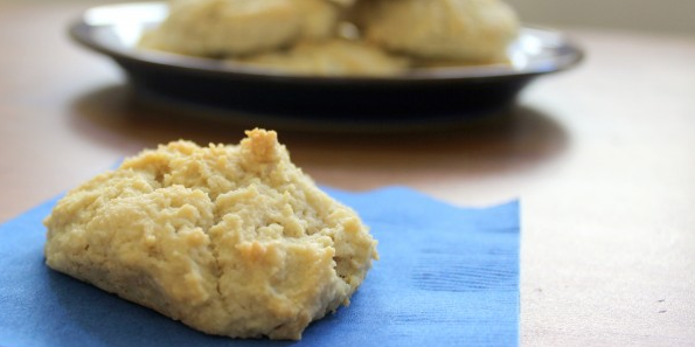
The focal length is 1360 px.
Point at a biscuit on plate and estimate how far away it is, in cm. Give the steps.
Position in the image: (215, 237)
Opposite edges: (47, 219), (374, 258)
Apparent span = √((374 − 47)² + (258 − 219)²) = 329 px
True span ≈ 7.5 cm
Depth = focal length × true span / apparent span = 1360 × 7.5 / 329 = 31.0 cm
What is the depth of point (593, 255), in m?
0.36
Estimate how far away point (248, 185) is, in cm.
32.3
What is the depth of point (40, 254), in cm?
32.9
